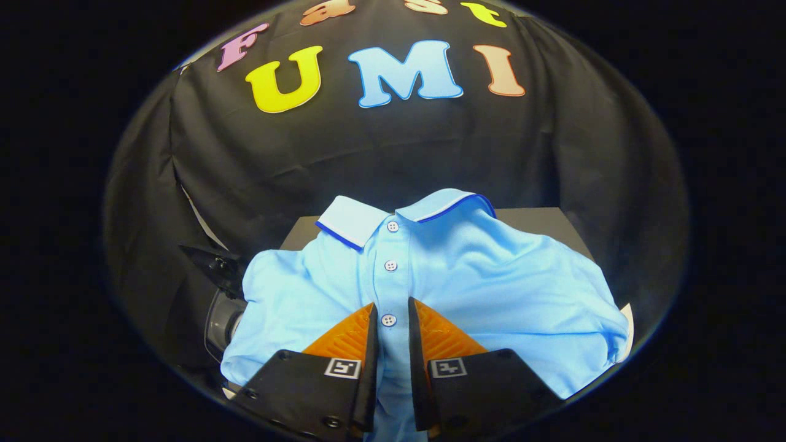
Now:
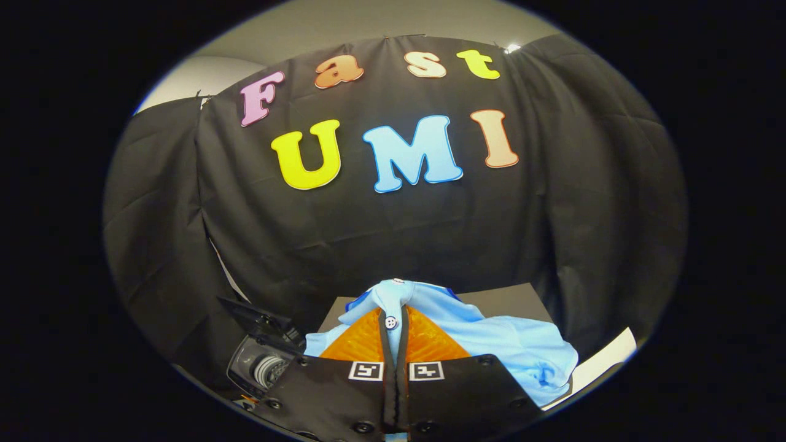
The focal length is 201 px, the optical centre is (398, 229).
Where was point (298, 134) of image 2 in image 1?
[276, 63]
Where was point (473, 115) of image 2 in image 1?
[476, 47]
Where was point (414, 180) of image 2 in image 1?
[405, 95]
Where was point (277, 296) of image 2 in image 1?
[253, 236]
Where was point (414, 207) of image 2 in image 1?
[404, 123]
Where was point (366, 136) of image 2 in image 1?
[352, 56]
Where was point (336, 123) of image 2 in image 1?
[319, 48]
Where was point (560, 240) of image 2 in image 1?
[563, 183]
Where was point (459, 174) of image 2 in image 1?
[459, 93]
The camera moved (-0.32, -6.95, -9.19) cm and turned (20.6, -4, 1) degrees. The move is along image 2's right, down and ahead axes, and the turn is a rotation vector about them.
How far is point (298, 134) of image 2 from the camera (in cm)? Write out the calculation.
Match in image 1: (276, 63)
Lens distortion: too large to triangulate
Depth by eye: about 68.7 cm
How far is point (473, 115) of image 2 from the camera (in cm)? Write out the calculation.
Match in image 1: (476, 47)
Lens distortion: too large to triangulate
Depth by eye: about 64.7 cm
